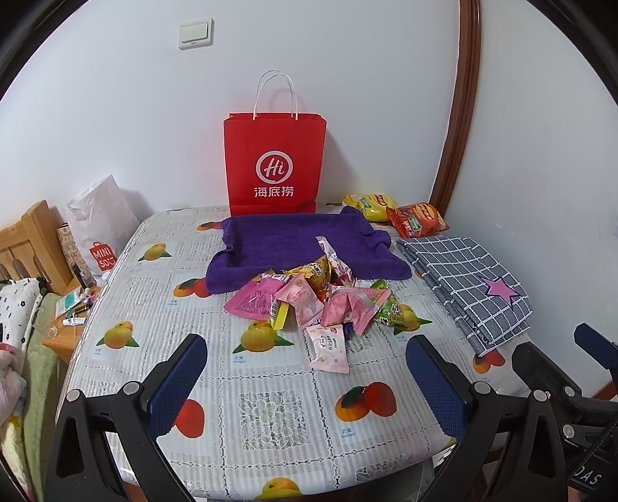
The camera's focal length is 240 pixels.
[request] Less than 390 millimeters between the lens and the spot at pixel 377,87? Answer yes or no.
[reply] no
[request] Given the spot at pixel 271,471 and the spot at pixel 334,406, return the one closer to the camera.
[reply] the spot at pixel 271,471
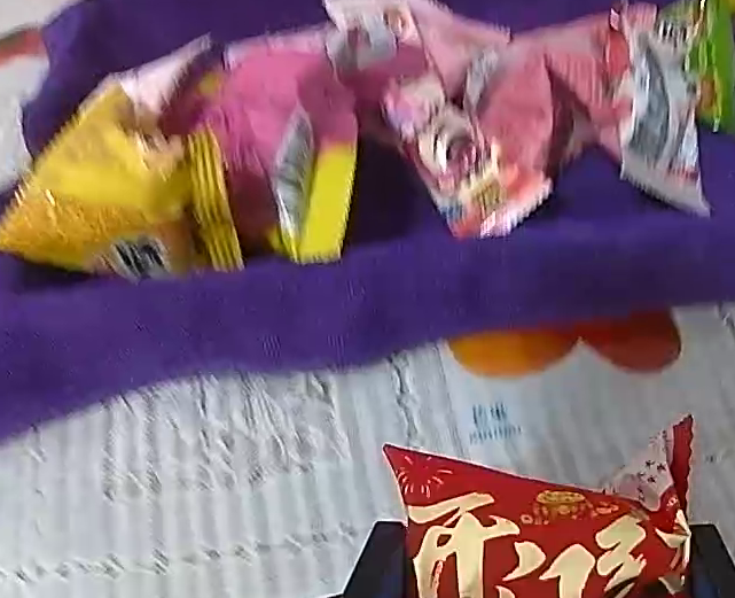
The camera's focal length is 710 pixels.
[request] Less than 80 millimeters between the lens and the spot at pixel 95,497? Answer yes or no.
[reply] no
[request] Given the spot at pixel 412,439 and the spot at pixel 686,573, return the one closer to the camera.
[reply] the spot at pixel 686,573
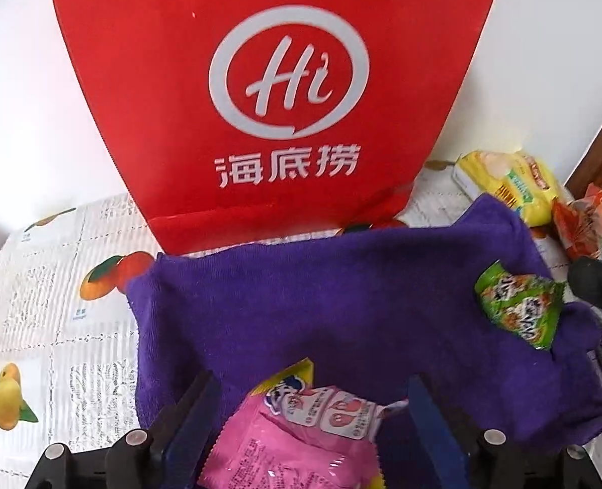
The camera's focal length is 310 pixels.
[request] Less than 100 millimeters between the lens and the spot at pixel 451,425? Answer yes or no.
[reply] yes
[request] Given the spot at pixel 54,269 and the spot at pixel 240,366, return the one closer to the camera.
[reply] the spot at pixel 240,366
